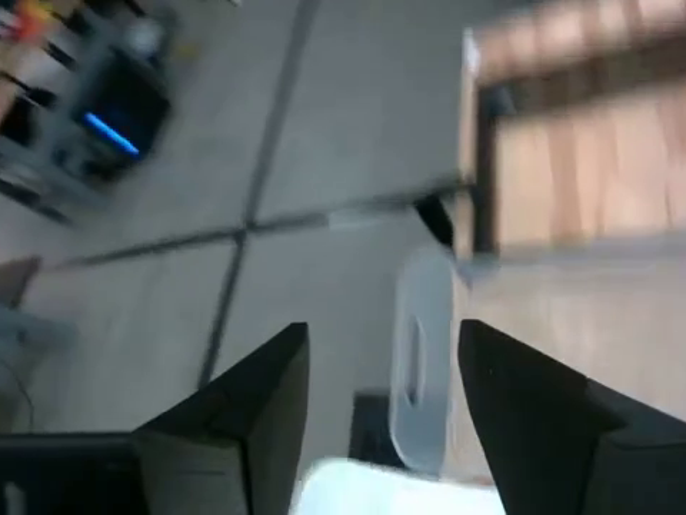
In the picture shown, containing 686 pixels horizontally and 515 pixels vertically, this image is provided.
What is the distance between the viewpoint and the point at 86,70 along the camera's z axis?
2803 mm

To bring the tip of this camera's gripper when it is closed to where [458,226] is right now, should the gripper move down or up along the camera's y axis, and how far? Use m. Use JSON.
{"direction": "up", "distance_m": 0.059}

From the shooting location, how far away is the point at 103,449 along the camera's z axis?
0.04 m

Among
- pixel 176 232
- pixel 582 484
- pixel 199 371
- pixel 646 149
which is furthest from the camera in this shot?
pixel 176 232

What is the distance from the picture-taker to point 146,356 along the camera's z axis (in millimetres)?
2101

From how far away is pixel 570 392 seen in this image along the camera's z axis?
69 millimetres

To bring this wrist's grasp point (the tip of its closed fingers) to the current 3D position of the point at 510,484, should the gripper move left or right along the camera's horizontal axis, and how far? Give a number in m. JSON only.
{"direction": "right", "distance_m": 0.020}

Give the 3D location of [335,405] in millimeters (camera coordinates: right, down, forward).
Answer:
(-26, 477, 1488)

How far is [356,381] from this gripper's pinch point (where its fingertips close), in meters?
1.43

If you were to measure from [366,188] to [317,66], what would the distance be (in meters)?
1.00

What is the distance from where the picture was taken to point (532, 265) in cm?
34.1

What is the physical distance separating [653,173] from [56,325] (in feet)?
9.71

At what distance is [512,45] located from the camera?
67.3 centimetres

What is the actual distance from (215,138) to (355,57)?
941mm

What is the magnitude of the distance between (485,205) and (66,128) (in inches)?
116.36

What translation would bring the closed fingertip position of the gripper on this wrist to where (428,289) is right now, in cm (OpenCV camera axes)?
(5.2, 0.3, 22.4)

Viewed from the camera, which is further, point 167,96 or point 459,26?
point 167,96

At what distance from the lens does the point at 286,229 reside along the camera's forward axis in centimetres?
200.5

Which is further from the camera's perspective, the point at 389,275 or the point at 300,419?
the point at 389,275

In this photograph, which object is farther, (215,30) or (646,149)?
(215,30)

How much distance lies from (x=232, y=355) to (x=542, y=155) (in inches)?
59.72

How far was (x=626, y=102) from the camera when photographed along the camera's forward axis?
54.1 centimetres

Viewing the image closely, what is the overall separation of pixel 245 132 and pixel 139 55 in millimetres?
1303

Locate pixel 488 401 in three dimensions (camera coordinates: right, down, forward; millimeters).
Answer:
(28, 28, 89)

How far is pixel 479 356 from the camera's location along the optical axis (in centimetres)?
9.3

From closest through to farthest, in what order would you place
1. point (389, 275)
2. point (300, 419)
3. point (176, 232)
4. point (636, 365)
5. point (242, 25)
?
point (300, 419), point (636, 365), point (389, 275), point (176, 232), point (242, 25)

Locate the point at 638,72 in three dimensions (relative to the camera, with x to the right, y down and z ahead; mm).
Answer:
(349, -219, 547)
